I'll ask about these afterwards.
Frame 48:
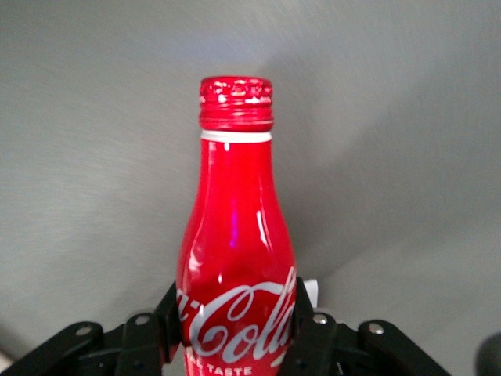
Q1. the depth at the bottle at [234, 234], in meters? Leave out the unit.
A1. 0.107

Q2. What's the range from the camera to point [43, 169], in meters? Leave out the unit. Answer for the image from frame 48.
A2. 0.154

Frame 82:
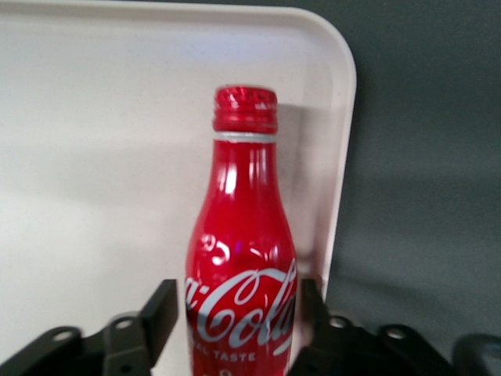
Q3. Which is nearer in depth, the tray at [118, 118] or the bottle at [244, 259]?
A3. bottle

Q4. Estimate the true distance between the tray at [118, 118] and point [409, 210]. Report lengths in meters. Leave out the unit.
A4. 0.173

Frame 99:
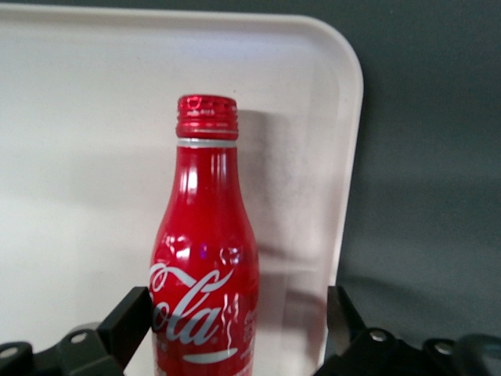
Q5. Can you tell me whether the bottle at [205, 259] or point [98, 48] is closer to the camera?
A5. bottle at [205, 259]

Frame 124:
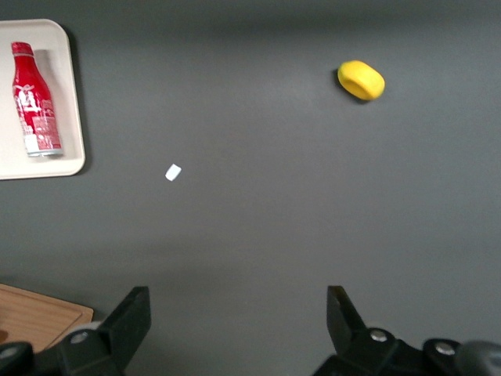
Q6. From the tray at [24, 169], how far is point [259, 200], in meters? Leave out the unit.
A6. 0.438

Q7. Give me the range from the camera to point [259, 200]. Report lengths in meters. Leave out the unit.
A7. 0.573

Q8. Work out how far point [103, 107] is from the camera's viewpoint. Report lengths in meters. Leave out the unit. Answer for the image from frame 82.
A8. 0.176

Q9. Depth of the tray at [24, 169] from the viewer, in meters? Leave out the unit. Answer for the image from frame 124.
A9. 0.551

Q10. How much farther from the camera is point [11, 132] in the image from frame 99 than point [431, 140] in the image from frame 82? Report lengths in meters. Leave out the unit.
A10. 0.031

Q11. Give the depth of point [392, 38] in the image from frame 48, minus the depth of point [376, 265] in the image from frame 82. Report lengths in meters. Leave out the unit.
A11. -0.023

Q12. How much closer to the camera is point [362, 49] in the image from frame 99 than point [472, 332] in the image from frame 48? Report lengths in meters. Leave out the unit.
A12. 0.030

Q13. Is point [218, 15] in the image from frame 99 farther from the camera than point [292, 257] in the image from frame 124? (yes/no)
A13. No

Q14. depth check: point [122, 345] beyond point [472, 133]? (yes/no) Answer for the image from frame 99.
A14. No

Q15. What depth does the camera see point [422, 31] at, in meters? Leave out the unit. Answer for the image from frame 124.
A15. 0.543

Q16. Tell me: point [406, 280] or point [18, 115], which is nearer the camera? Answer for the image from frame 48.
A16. point [18, 115]

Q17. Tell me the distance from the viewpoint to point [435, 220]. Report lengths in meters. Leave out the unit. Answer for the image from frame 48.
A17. 0.170

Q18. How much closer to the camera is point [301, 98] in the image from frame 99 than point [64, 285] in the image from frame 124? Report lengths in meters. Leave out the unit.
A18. 0.414

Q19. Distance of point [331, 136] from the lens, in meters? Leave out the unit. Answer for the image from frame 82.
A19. 0.162

